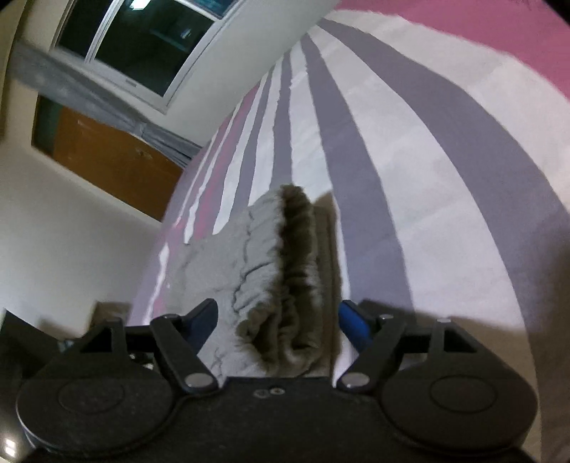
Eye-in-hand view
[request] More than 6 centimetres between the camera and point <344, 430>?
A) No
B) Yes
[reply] A
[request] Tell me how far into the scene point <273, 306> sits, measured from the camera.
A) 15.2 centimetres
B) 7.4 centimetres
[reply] A
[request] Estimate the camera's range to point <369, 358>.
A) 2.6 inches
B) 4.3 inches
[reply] A
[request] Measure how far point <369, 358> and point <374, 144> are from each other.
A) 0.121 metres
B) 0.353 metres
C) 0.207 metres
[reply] C
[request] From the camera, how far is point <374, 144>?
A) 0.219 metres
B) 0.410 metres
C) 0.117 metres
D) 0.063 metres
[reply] A
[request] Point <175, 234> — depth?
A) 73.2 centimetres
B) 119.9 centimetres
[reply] A
